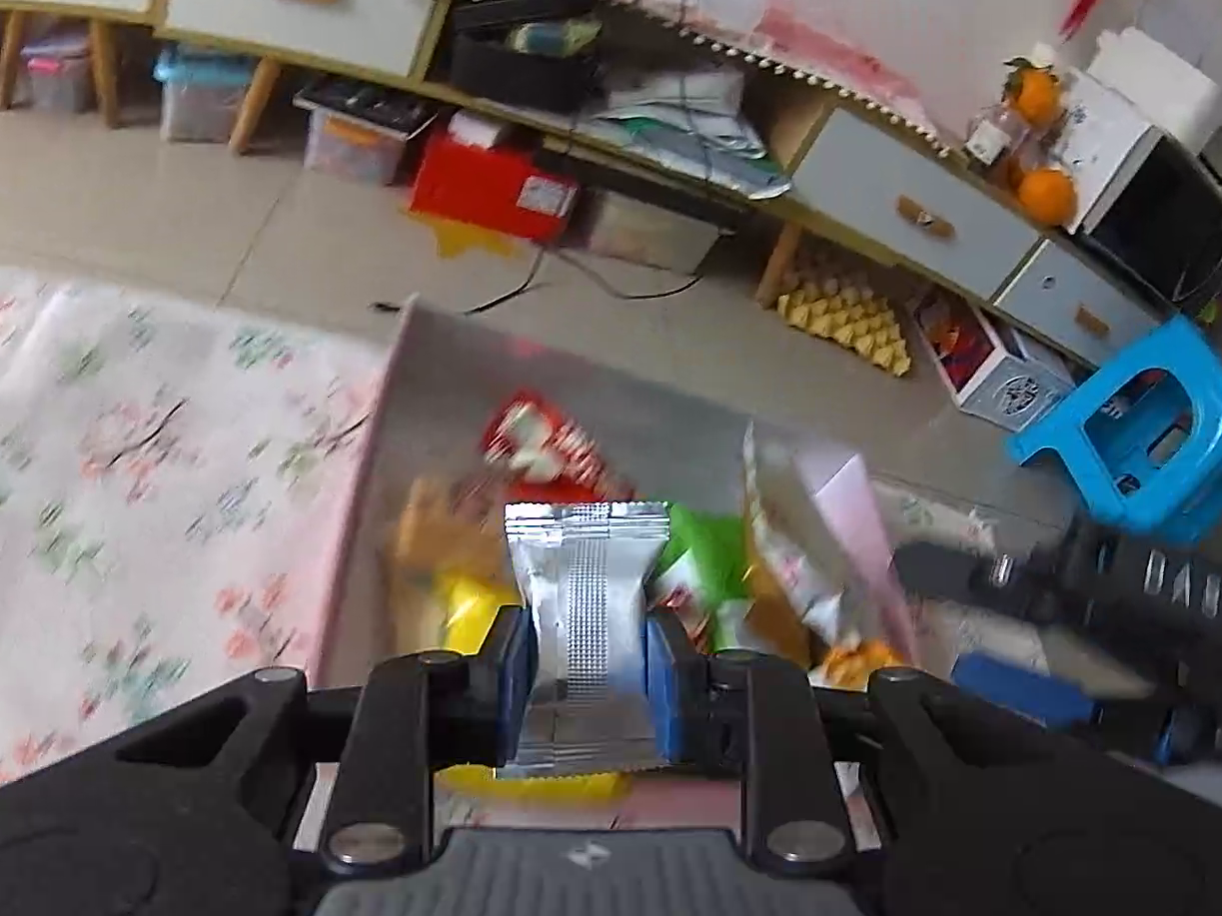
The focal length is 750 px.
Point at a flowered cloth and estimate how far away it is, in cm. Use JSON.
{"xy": [67, 506], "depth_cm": 23.0}
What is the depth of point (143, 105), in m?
0.91
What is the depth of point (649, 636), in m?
0.14
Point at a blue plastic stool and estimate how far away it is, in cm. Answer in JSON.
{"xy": [1127, 501], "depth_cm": 104.8}
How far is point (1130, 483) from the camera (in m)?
1.31
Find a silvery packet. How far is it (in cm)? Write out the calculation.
Location: (583, 560)
Opposite edges: (580, 773), (586, 504)
Size in the image = sqrt((586 - 580)^2 + (773 - 504)^2) = 269 px
Real size ≈ 5.3 cm
Depth = focal length * real size / size in the image = 750 * 5.3 / 269 = 14.8 cm
